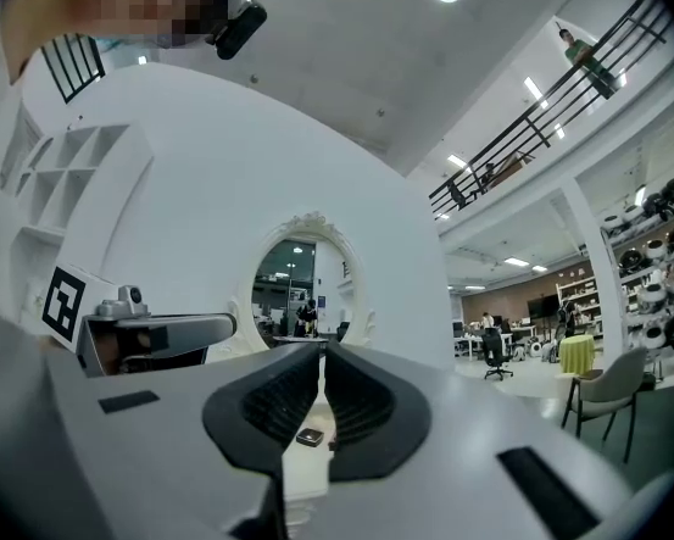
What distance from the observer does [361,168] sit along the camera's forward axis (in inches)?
43.64

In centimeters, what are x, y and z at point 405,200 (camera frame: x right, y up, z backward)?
(48.0, 47.7, -118.6)

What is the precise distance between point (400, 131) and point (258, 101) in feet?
12.683

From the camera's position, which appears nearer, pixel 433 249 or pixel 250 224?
pixel 250 224

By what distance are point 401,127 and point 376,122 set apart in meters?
0.616

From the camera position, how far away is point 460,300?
5474mm

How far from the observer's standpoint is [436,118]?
291.5 centimetres

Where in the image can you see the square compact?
(311, 439)

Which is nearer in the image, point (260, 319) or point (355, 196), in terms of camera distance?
point (260, 319)

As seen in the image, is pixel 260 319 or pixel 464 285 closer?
pixel 260 319

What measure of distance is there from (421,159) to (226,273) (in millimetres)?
4907

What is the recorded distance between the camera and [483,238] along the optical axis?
2.786 metres

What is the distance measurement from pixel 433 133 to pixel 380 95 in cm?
143.8

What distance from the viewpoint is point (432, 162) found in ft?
13.041

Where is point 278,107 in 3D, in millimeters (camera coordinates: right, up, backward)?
(-439, 1230, -1055)

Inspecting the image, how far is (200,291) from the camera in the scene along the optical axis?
1.984 ft

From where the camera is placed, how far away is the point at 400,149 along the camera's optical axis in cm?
401.8

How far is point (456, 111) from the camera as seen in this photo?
8.437 feet
